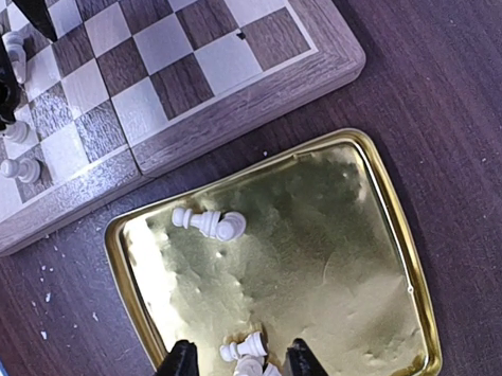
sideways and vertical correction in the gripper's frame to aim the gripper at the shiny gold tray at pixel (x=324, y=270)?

Right: 5.2cm, then down: 5.5cm

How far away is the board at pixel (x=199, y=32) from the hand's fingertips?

17.1cm

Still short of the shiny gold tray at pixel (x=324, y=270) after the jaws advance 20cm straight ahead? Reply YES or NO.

NO

